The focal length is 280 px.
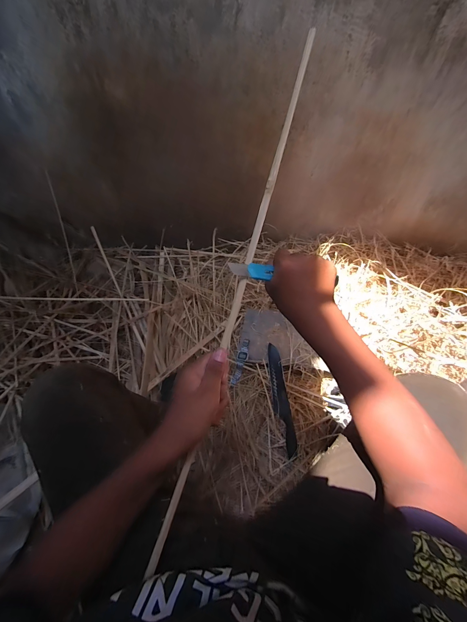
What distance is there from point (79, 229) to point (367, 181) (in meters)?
1.201

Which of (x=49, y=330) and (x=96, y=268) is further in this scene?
(x=96, y=268)

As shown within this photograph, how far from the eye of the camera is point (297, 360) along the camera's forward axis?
76.5 cm

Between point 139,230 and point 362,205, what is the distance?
0.895 metres

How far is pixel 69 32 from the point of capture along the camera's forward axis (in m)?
0.709

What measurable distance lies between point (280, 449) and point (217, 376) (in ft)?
1.647

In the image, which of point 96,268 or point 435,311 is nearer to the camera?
point 435,311

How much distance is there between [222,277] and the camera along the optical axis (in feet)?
3.389

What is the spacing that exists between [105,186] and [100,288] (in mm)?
403

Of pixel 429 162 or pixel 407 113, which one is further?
pixel 429 162

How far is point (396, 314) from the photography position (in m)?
0.889

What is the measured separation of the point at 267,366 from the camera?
0.796 metres

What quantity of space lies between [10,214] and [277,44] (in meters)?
1.291

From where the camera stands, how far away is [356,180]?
2.879 feet

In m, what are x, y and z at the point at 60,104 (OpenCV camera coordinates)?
(-0.535, -0.636, 0.860)

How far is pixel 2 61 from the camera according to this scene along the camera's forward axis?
2.582ft

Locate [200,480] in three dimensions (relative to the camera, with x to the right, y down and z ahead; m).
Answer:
(-0.087, 0.453, 0.742)

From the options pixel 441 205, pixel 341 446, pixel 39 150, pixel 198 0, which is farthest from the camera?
pixel 39 150

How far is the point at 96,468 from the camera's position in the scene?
1.240ft

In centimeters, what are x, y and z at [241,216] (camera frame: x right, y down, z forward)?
(2.9, -35.0, 103.1)

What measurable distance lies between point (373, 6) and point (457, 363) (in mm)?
896

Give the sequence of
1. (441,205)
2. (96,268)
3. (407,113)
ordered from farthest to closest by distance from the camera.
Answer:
(96,268) → (441,205) → (407,113)

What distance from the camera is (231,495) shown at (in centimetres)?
69.8
